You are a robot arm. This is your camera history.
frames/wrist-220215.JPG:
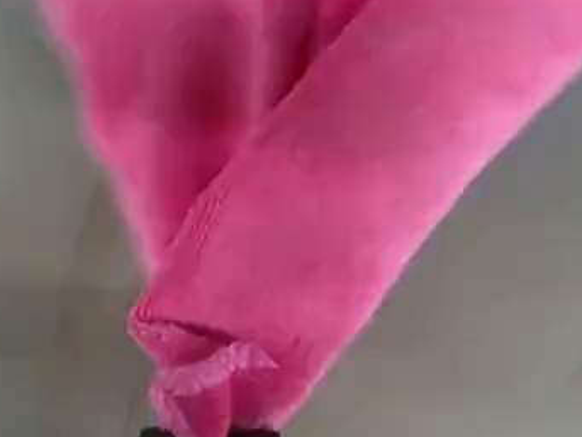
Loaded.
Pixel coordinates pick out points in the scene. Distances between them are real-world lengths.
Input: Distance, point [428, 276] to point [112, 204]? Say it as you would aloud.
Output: Twelve centimetres
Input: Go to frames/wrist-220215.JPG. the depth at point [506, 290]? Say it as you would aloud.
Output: Twenty-six centimetres
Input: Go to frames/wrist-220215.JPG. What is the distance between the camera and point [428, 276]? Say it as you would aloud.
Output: Twenty-five centimetres
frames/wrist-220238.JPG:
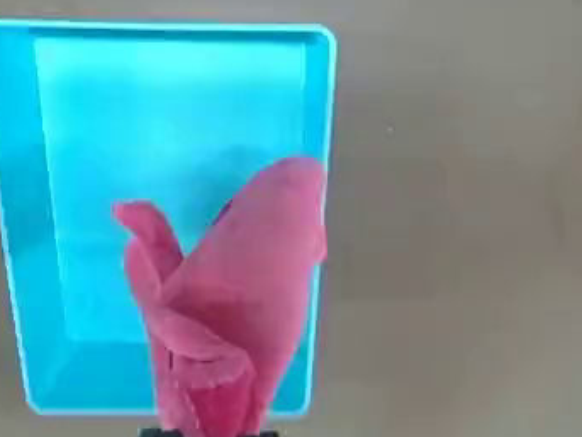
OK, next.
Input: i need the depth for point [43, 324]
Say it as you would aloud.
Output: Fifty-seven centimetres
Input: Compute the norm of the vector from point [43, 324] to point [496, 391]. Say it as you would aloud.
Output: Forty-six centimetres
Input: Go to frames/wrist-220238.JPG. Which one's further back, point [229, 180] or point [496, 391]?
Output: Point [496, 391]
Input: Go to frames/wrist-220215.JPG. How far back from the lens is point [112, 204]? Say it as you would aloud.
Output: Twenty-three centimetres
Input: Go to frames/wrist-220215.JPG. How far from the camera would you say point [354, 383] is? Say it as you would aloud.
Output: Twenty-seven centimetres
